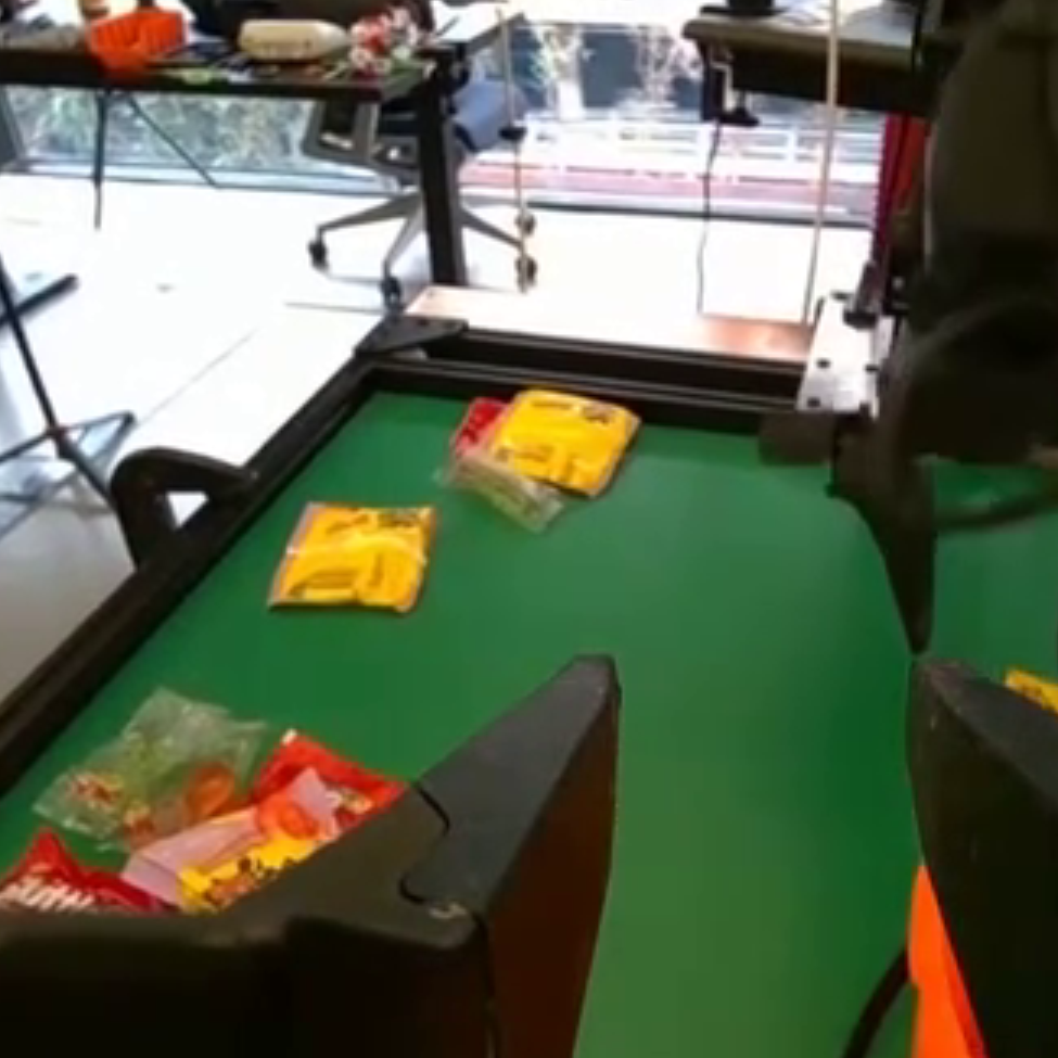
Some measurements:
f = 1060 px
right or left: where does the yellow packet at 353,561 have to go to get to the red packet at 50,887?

left

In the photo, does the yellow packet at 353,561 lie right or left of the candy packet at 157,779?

right

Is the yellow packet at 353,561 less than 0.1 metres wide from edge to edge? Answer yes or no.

yes

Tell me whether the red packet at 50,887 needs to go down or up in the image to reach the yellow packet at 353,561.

up

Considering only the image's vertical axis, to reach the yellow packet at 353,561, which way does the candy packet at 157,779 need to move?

up

